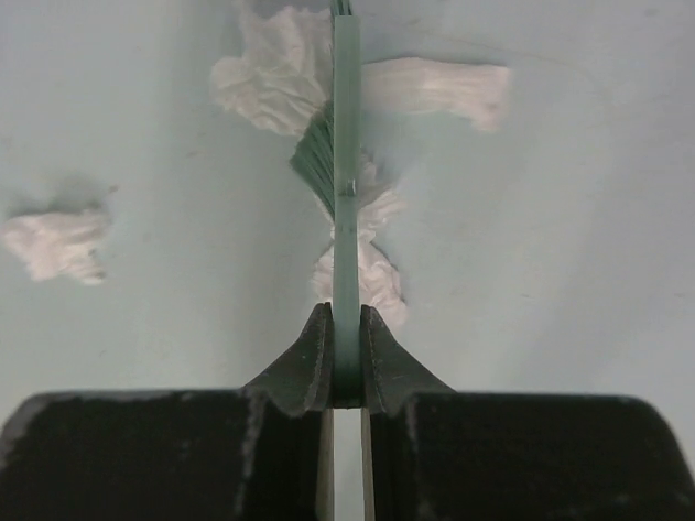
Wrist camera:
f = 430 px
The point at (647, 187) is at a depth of 269 mm.
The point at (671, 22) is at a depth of 240 mm.
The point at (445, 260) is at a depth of 288 mm.
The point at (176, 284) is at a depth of 301 mm.
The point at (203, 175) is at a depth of 276 mm.
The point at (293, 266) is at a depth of 293 mm.
